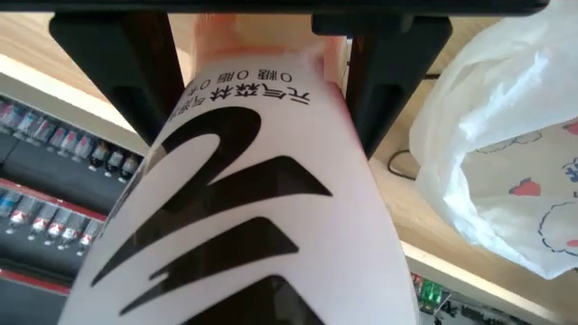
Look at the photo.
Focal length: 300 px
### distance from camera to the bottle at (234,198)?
Roughly 5.6 cm.

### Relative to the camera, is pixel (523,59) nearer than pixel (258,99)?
No.

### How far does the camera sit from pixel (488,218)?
Roughly 33.2 cm.

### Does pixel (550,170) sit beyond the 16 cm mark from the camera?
Yes.

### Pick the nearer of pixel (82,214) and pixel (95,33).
Pixel (95,33).

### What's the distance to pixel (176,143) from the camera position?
Roughly 7.0 cm.

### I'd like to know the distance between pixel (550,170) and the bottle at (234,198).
Roughly 45.4 cm.

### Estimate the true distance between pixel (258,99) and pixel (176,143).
Roughly 2.3 cm.

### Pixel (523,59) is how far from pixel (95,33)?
Roughly 25.1 cm.

